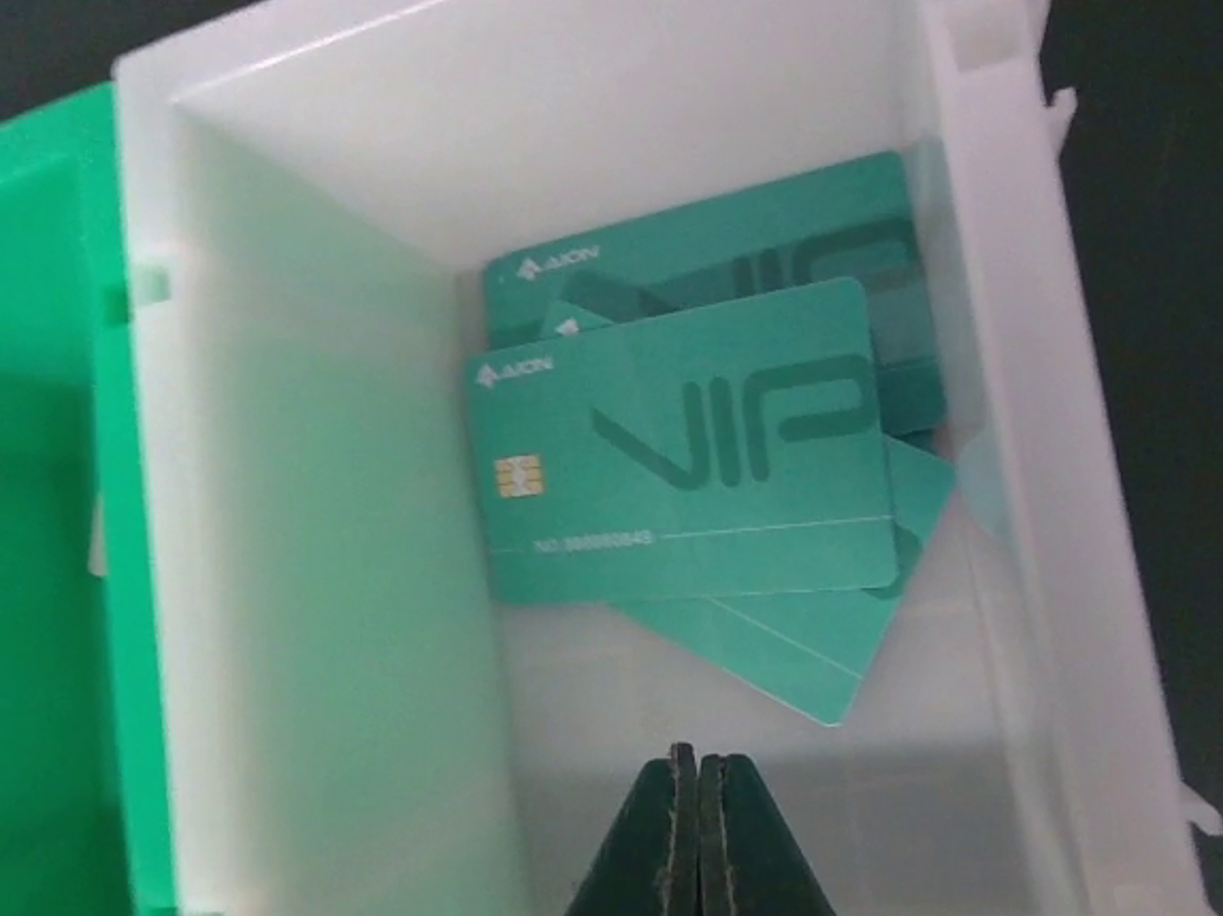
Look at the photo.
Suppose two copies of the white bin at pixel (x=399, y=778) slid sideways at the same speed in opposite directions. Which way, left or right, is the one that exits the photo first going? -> Left.
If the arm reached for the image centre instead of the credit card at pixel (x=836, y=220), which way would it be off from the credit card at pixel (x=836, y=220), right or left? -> Left.
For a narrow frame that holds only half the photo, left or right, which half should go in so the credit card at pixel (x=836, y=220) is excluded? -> Left.
